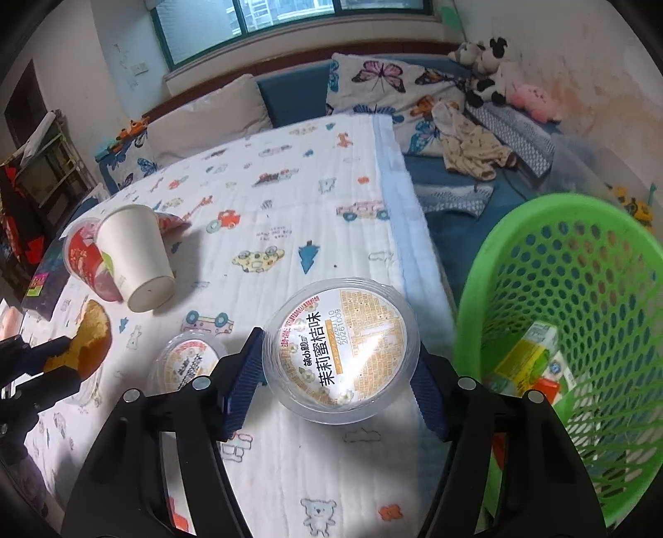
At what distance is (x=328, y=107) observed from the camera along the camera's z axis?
92.2 cm

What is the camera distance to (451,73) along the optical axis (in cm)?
81.5

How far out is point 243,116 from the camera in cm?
89.3

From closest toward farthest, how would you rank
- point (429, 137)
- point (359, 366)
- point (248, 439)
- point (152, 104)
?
point (359, 366), point (248, 439), point (429, 137), point (152, 104)

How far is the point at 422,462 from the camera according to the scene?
0.10m

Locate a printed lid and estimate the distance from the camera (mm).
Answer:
[342,352], 102 mm

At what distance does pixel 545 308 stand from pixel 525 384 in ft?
0.34

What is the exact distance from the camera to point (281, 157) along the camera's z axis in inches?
13.25

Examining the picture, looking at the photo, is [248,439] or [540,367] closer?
[248,439]

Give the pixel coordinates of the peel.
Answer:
(89, 344)

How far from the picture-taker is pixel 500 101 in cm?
68.9

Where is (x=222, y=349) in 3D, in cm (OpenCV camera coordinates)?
(-6.2, 4.7, 12.9)

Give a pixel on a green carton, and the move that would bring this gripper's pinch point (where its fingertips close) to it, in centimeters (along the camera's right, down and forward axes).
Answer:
[531,356], offset (22.0, 6.4, 8.0)

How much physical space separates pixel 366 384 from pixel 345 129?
37.8cm

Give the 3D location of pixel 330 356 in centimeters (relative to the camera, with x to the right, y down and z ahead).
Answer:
(-0.1, 3.7, 10.2)

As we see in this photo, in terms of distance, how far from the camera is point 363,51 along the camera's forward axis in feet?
3.22

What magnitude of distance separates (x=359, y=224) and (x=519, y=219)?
0.13 meters

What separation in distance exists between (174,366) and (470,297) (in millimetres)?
187

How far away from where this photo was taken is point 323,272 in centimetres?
19.3

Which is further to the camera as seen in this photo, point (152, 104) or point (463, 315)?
point (152, 104)

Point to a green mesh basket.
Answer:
(580, 289)
